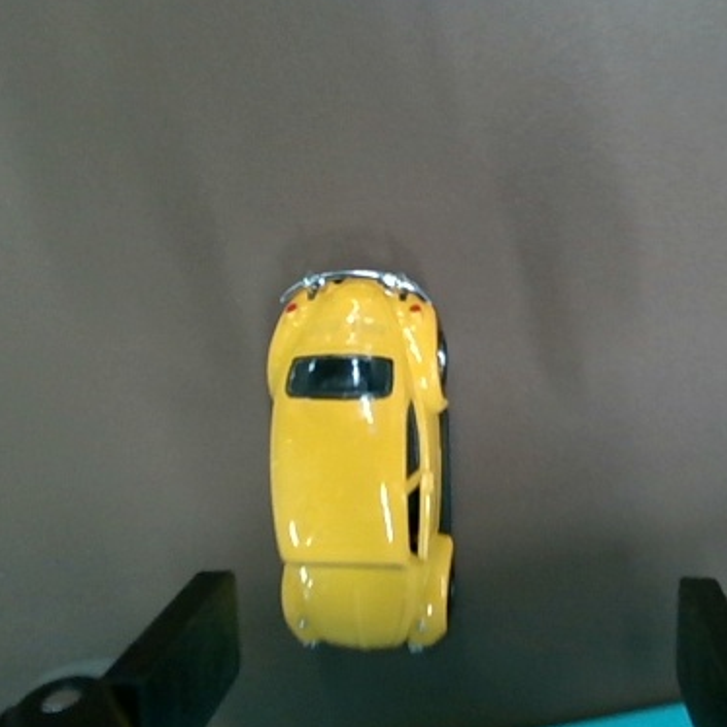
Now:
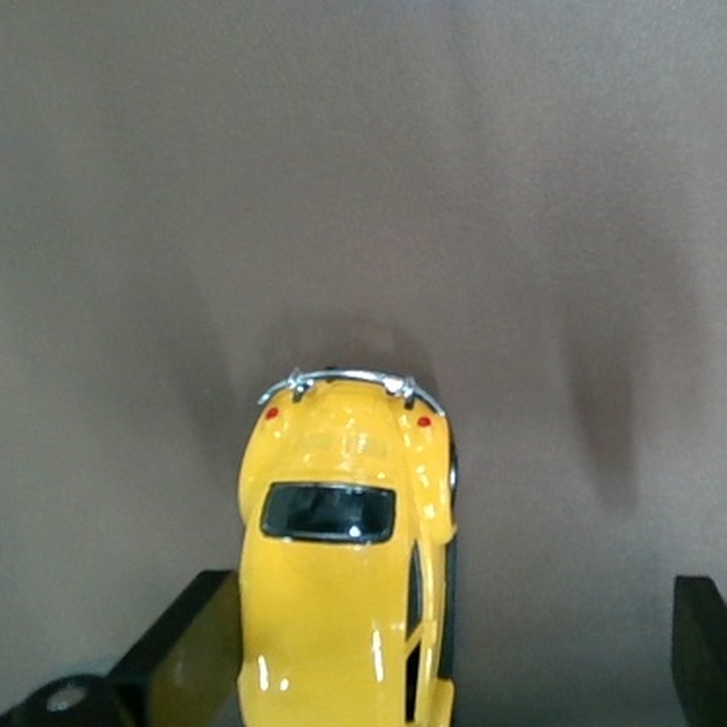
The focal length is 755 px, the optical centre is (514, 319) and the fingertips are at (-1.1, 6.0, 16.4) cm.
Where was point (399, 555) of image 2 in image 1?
[398, 409]
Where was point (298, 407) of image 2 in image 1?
[313, 302]
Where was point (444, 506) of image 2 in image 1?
[435, 381]
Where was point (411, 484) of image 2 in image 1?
[406, 356]
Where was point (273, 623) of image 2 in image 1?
[299, 467]
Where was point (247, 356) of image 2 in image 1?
[270, 269]
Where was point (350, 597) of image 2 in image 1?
[360, 443]
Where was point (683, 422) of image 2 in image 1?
[627, 309]
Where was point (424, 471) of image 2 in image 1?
[417, 349]
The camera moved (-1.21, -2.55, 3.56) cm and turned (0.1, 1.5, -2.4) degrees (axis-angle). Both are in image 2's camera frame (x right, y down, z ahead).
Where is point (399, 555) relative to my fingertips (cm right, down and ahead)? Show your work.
Match in image 1: (398, 409)
Lens distortion: small
Corrected for the turn = (398, 409) rotated by (-0.1, -1.5, 2.4) degrees = (374, 405)
Disparity in y = 405 − 555 = -150 px
Pixels from centre = 405 − 319 = 86 px
Depth = (focal length × move down − pixels from centre × move ahead) / disparity = (755 × (-2.55) − 86 × 3.56) / (-150) = (-1925.25 − 306.16) / (-150) = -2231.41 / (-150) = 14.9 cm
Right of the camera = (x − centre x) × depth / focal length = (399 − 514) × 14.9 / 755 = -2.3 cm
Down from the camera = (y − centre y) × depth / focal length = (555 − 319) × 14.9 / 755 = 4.7 cm
Offset = (right, down, depth) − fingertips = (-2.3, 4.7, 14.9) − (-1.1, 6.0, 16.4) = (-1.2, -1.3, -1.5) cm
Would the fingertips close on that exact spot? maybe
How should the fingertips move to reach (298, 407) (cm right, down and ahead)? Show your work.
Match in image 1: (313, 302)
Lens distortion: small
Corrected for the turn = (313, 302) rotated by (-0.1, -1.5, 2.4) degrees = (293, 294)
Disparity in y = 294 − 407 = -113 px
Pixels from centre = 294 − 319 = -25 px
Depth = (focal length × move down − pixels from centre × move ahead) / disparity = (755 × (-2.55) − (-25) × 3.56) / (-113) = (-1925.25 − (-89)) / (-113) = -1836.25 / (-113) = 16.2 cm
Right of the camera = (x − centre x) × depth / focal length = (298 − 514) × 16.2 / 755 = -4.6 cm
Down from the camera = (y − centre y) × depth / focal length = (407 − 319) × 16.2 / 755 = 1.9 cm
Offset = (right, down, depth) − fingertips = (-4.6, 1.9, 16.2) − (-1.1, 6.0, 16.4) = (-3.5, -4.1, -0.2) cm
Would the fingertips close on that exact spot? no
